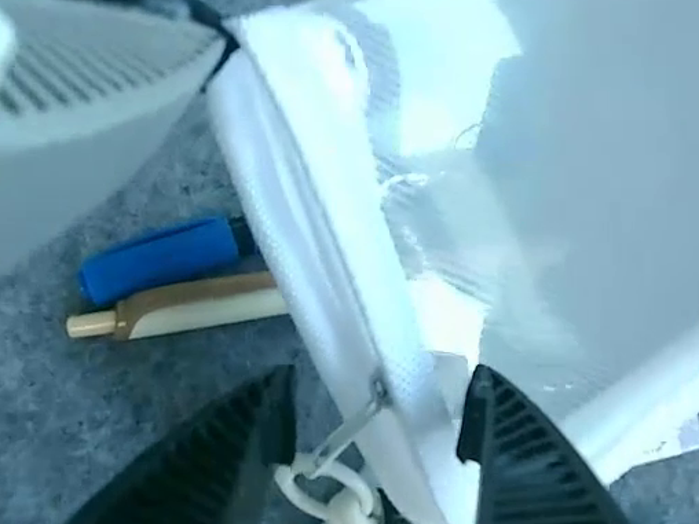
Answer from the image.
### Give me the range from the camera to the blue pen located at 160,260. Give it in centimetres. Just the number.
16.0

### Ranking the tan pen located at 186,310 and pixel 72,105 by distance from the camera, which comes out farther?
tan pen located at 186,310

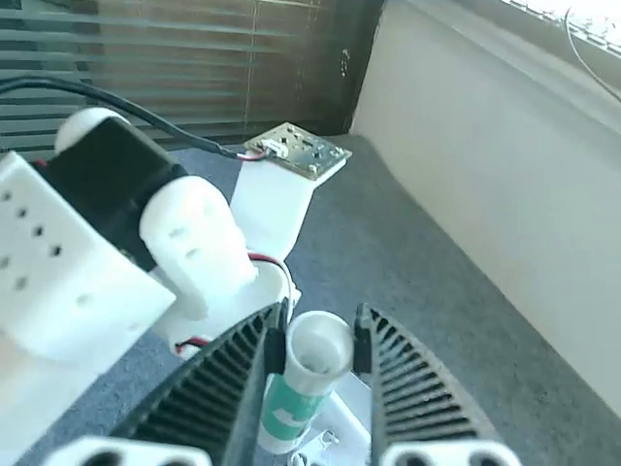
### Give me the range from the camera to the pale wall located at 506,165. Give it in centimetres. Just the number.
52.5

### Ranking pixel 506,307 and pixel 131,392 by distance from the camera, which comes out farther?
pixel 506,307

